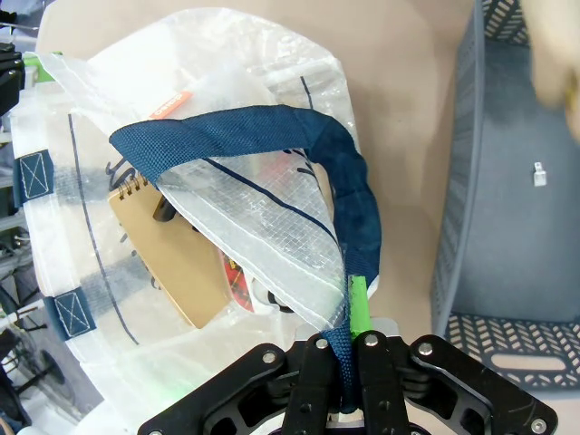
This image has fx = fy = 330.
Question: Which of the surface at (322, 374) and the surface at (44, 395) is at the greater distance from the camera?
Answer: surface at (44, 395)

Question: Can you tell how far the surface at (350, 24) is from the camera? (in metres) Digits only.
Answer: 0.282

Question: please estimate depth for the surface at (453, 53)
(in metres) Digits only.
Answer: 0.262

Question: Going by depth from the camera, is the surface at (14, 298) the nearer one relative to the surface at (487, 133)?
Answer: no

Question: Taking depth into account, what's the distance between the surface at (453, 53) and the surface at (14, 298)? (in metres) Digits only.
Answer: 2.736

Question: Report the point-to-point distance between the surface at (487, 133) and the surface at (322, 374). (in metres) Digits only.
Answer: 0.291

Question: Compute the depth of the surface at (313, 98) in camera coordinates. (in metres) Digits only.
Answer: 0.275

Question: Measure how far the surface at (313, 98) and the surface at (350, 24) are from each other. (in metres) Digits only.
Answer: 0.096

